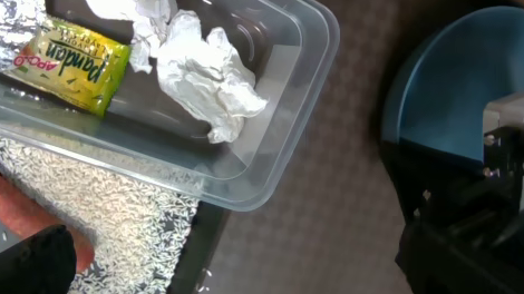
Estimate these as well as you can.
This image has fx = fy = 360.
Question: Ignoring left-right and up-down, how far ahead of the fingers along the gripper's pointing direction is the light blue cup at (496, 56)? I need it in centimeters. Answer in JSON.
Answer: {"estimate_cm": 26.3}

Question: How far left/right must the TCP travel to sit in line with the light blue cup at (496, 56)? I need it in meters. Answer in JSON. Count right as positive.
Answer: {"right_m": 0.250}

